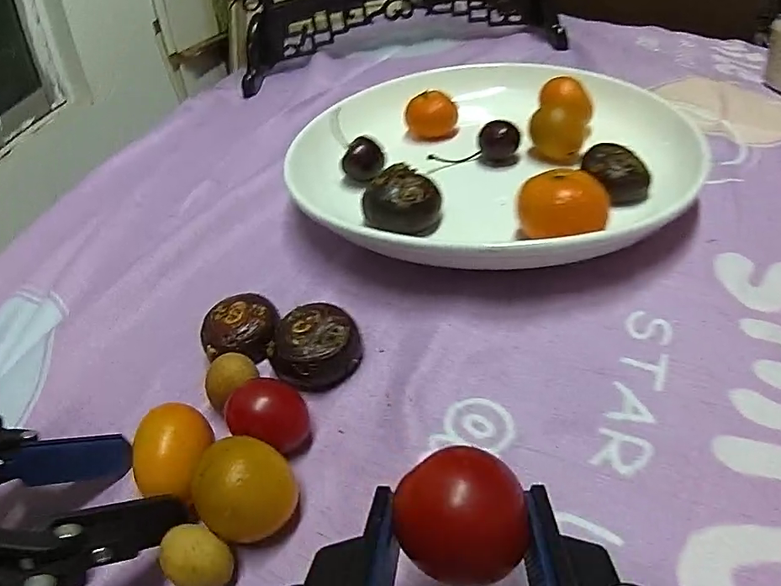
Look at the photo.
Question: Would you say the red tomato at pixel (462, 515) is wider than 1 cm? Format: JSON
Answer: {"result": true}

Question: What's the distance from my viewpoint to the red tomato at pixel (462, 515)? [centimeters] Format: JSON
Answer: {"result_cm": 9.8}

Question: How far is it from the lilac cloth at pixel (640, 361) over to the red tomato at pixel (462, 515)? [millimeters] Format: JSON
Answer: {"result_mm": 133}

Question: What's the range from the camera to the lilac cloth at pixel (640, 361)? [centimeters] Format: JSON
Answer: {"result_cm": 20.5}

